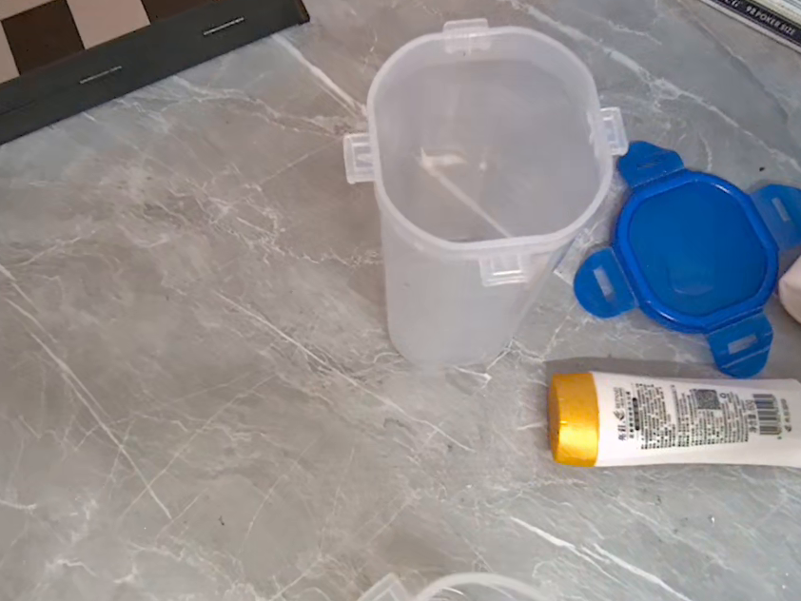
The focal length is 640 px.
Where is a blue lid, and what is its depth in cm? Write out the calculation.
Position in the image: (686, 264)
Endpoints: (615, 227), (775, 286)
Size in pixels = sqrt((775 - 615)**2 + (286 - 227)**2) = 171 px
Real size ~ 8.7 cm
Distance from the camera = focal length * real size / size in pixels = 640 * 8.7 / 171 = 32.6 cm
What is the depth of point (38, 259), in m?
0.34
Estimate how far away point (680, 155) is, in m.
0.36
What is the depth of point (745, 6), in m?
0.38
